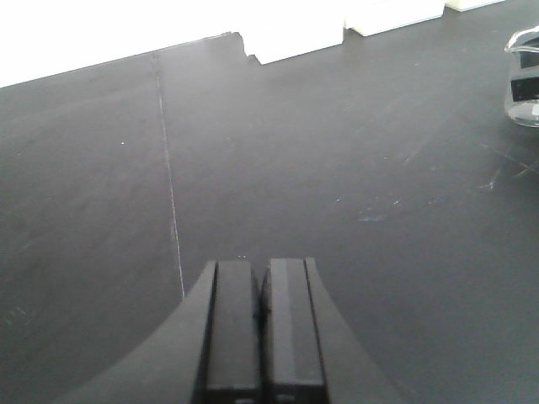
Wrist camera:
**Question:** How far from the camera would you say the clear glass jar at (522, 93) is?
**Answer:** 353 mm

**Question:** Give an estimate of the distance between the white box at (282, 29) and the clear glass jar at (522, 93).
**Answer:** 320 mm

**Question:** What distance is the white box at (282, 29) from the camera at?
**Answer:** 571 mm

